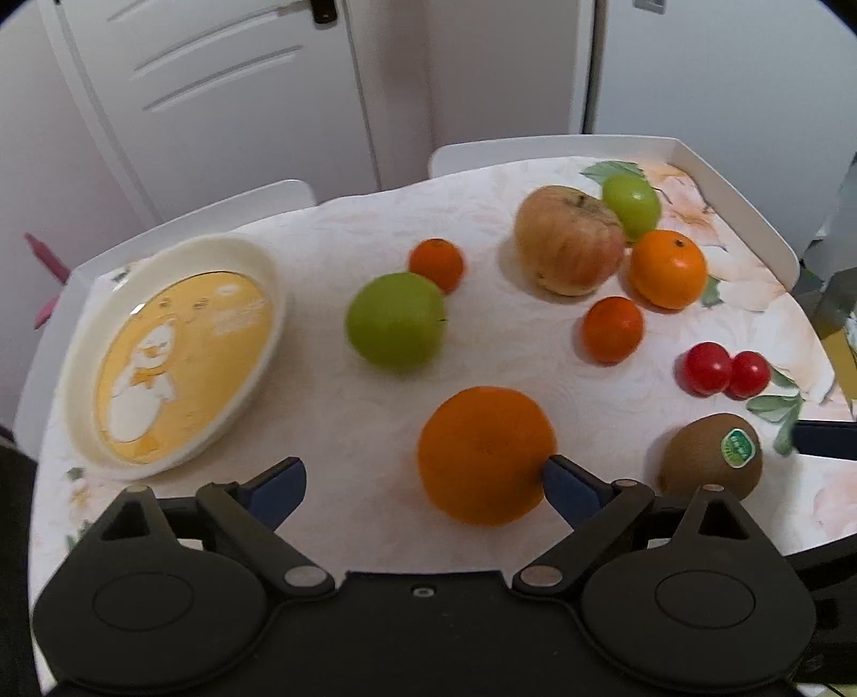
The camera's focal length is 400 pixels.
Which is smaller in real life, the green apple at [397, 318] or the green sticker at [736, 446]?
The green sticker.
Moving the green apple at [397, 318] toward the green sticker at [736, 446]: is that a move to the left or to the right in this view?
Right.
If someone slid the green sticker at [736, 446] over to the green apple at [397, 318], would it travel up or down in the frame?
Up.
